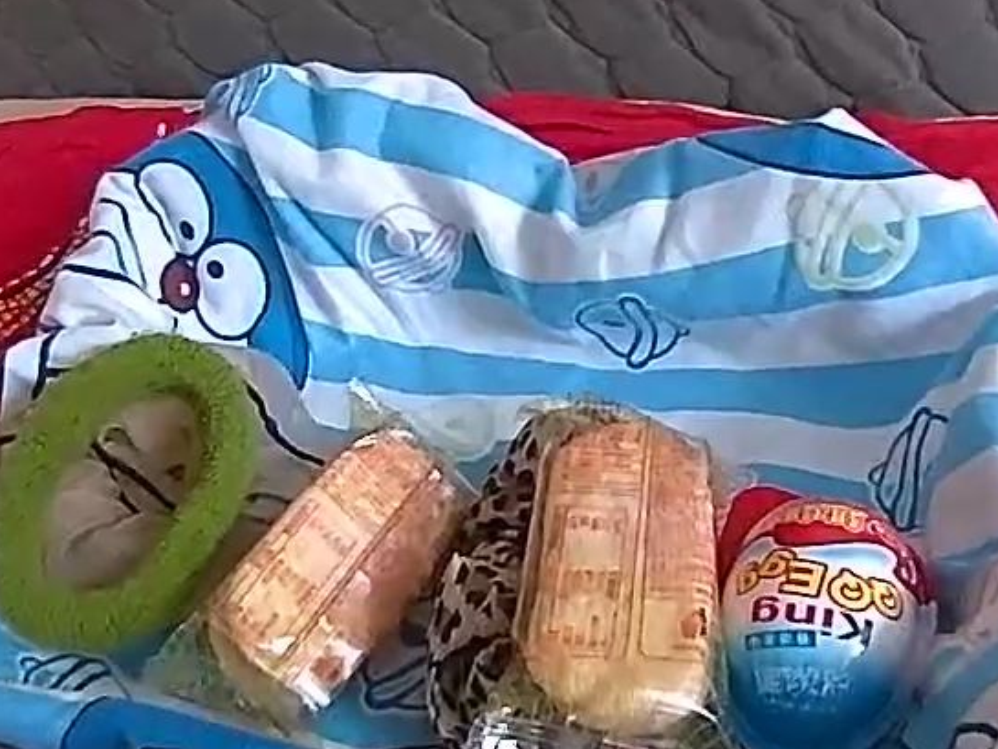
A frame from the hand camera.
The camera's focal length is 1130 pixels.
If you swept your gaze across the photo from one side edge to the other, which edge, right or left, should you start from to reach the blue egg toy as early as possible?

right

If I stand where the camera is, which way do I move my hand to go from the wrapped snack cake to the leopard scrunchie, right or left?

right

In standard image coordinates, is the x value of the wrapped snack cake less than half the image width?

yes

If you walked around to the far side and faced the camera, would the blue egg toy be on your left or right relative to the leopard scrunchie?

left

